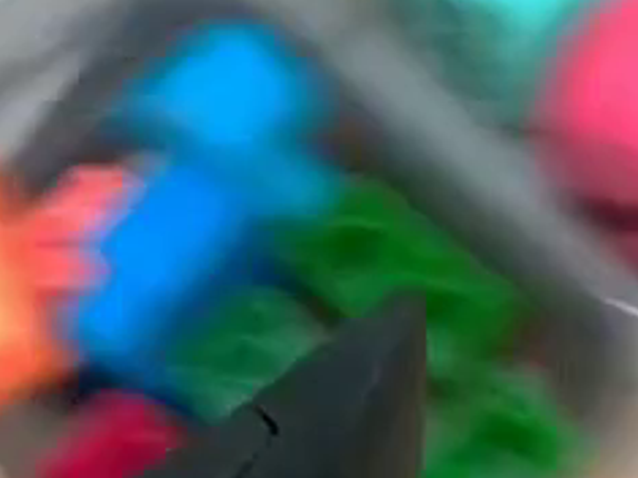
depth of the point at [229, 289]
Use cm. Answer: The range from the camera to the point at [229, 289] is 26.2 cm.
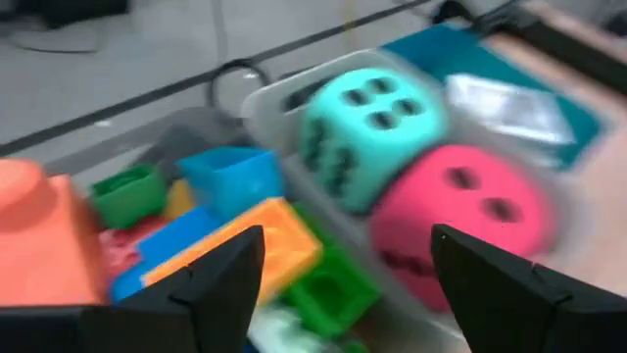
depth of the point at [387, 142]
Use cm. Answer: The range from the camera to the point at [387, 142] is 19.7 cm.
